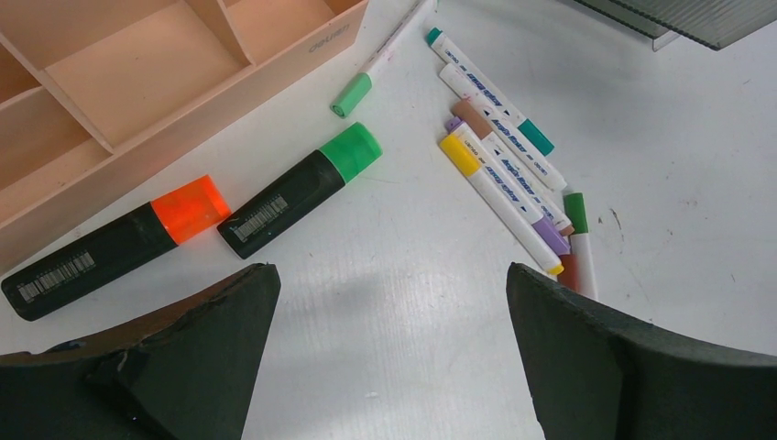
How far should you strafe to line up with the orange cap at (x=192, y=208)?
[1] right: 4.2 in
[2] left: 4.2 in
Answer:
[2] left: 4.2 in
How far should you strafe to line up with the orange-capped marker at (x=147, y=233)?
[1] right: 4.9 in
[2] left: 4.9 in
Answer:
[2] left: 4.9 in
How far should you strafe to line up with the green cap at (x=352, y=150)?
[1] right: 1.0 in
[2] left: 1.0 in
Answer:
[2] left: 1.0 in
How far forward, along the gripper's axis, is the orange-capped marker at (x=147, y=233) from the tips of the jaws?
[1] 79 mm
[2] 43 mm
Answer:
[2] 43 mm
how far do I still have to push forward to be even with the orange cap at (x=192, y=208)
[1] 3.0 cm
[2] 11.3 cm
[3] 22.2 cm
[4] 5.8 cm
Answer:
[4] 5.8 cm
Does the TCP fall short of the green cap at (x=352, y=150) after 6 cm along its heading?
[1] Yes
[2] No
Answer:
[1] Yes
